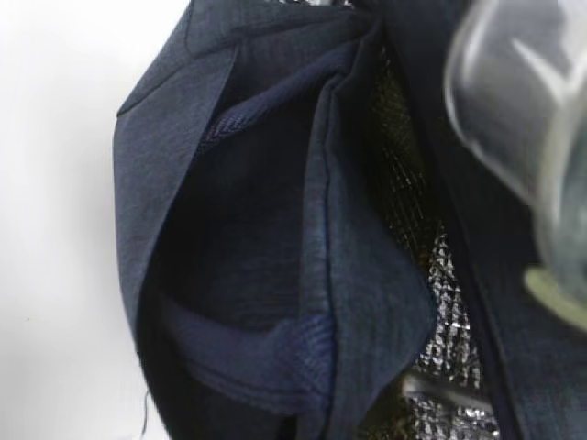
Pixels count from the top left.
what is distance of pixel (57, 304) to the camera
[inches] 12.0 inches
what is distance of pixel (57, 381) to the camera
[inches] 11.7 inches
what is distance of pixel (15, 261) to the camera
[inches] 12.1 inches
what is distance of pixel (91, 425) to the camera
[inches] 11.6 inches
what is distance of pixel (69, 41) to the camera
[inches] 12.8 inches
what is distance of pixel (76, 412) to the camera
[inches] 11.7 inches
